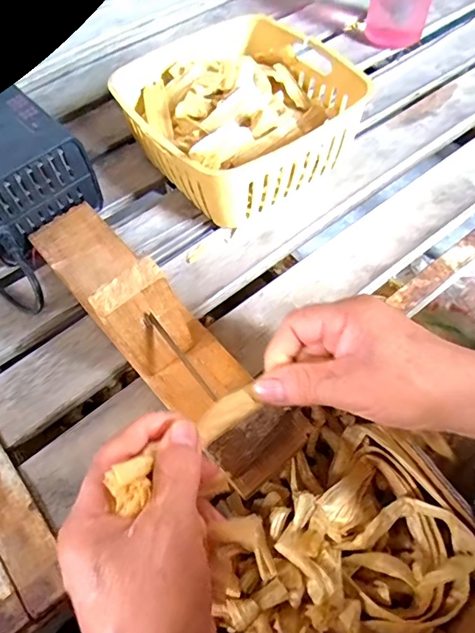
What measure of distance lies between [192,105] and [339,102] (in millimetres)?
136

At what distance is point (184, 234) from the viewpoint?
437 millimetres

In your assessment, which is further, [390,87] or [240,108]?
[390,87]

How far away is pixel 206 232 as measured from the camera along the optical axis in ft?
1.45

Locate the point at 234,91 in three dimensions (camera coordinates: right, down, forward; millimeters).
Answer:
(-3, -202, 423)

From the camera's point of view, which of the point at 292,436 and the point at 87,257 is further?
the point at 87,257

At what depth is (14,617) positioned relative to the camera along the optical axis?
291mm

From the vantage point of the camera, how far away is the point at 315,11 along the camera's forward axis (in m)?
0.60

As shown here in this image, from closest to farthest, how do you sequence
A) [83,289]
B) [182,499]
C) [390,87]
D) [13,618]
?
[182,499] → [13,618] → [83,289] → [390,87]

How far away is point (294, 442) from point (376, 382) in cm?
9.5

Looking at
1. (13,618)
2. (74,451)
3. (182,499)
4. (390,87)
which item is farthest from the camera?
(390,87)

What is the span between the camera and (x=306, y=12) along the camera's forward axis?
1.979ft

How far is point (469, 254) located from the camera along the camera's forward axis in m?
0.42

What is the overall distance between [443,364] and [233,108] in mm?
291

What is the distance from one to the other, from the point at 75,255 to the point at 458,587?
0.44m

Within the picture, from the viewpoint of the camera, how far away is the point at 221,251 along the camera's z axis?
0.42 meters

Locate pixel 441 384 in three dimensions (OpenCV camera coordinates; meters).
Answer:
(0.104, 0.035, 0.241)

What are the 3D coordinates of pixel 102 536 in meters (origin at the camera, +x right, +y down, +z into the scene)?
(-0.059, 0.096, 0.207)

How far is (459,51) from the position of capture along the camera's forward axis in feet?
1.84

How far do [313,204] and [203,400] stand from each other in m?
0.22

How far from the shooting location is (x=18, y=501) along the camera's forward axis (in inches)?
12.76

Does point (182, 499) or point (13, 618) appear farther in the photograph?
point (13, 618)

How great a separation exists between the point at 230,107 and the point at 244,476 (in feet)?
1.01
